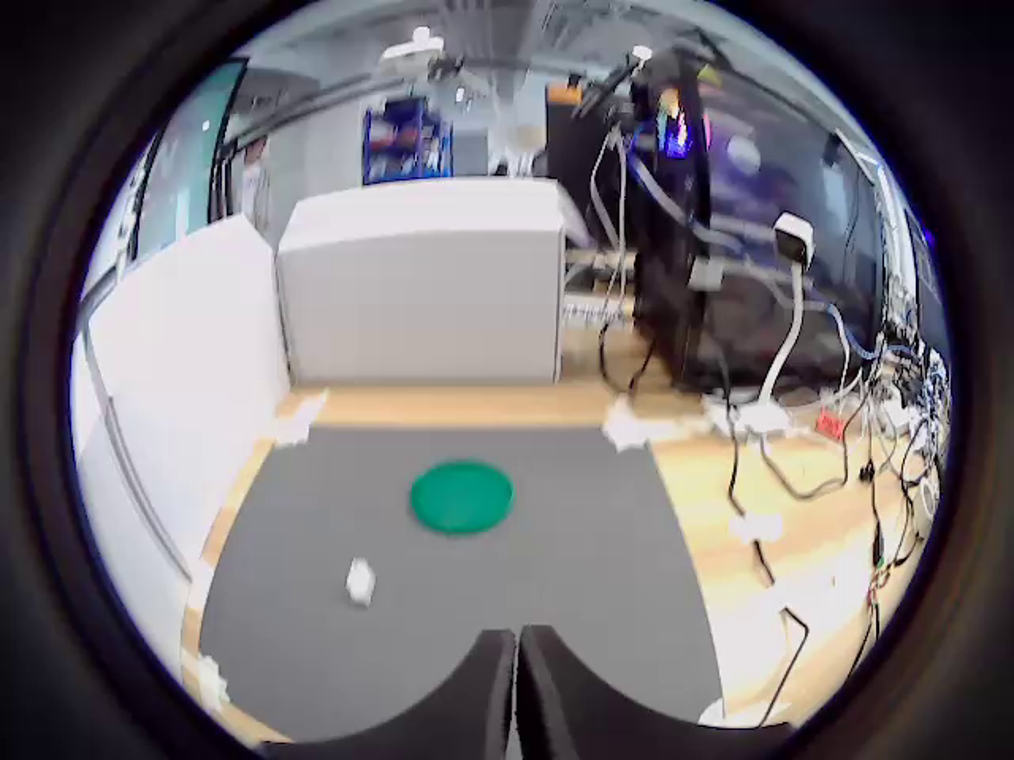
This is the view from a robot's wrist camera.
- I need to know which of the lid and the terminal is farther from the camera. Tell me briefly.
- Looks like the lid.
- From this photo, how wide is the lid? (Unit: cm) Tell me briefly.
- It measures about 8.6 cm.
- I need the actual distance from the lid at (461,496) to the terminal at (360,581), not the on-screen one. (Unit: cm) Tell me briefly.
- Roughly 12.6 cm.
